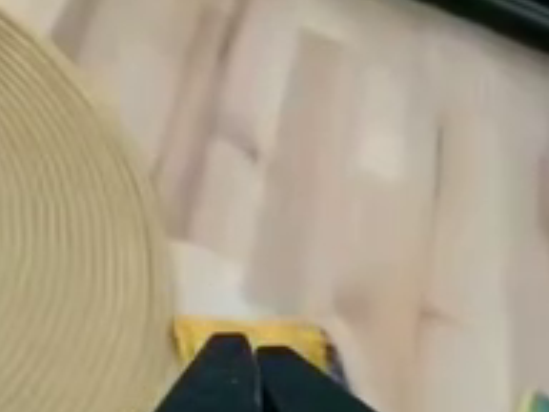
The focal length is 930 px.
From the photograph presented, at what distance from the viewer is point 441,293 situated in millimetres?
466

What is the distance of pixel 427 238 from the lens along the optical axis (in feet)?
1.598

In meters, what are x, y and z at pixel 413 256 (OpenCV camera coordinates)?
(0.068, 0.025, 0.475)

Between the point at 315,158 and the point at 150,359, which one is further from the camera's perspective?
the point at 315,158

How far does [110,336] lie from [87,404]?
3.4 centimetres

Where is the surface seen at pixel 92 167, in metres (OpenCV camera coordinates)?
(-0.086, -0.018, 0.427)

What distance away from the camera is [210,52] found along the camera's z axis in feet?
1.704

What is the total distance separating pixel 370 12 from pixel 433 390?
0.277 metres

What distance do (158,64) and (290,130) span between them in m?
0.079

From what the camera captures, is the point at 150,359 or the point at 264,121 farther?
the point at 264,121

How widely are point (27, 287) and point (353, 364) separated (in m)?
0.147

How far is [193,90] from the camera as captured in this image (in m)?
0.493

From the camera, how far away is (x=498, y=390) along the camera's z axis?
0.438 metres

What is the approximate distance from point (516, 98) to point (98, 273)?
32.5cm

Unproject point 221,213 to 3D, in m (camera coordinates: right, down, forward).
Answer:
(-0.026, 0.003, 0.443)

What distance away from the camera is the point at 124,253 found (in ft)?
1.324

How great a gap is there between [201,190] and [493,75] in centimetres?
25.0

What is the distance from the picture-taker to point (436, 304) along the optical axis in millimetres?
459

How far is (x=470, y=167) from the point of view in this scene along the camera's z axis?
1.775 ft

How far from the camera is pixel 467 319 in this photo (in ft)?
1.511
